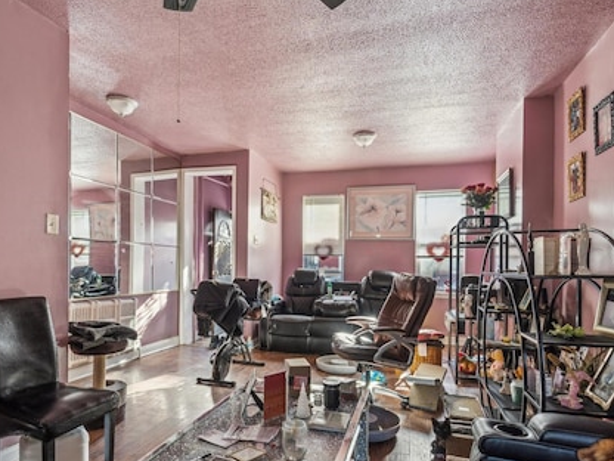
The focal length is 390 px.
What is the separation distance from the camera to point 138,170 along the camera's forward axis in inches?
182

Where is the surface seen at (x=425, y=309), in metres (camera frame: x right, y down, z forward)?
(0.85, 0.58, 2.84)

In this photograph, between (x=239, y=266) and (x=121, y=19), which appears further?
(x=239, y=266)

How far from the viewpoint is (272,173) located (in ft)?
19.7

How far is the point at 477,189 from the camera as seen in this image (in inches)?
148

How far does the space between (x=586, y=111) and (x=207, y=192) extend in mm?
4932

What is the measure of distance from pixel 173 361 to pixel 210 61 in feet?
10.0

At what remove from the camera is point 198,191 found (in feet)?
19.6

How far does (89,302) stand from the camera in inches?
144

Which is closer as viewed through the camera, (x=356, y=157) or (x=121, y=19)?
(x=121, y=19)

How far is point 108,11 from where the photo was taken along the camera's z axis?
2.28 meters

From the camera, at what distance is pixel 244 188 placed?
200 inches

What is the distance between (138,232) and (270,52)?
9.00 feet

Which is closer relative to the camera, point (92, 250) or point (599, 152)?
point (599, 152)

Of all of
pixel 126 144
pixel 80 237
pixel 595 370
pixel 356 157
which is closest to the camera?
pixel 595 370

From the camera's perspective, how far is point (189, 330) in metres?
5.16

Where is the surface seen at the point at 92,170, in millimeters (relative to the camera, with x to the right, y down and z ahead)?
(-2145, -583, 3872)

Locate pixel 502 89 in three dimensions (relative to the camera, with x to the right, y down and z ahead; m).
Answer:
(1.57, -1.13, 3.36)

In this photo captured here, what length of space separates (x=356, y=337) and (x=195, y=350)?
2.42 meters

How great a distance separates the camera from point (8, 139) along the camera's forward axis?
6.90 ft

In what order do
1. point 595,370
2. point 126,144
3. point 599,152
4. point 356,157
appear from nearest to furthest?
point 595,370, point 599,152, point 126,144, point 356,157

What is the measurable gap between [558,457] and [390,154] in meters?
4.49

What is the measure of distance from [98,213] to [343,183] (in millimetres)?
3615
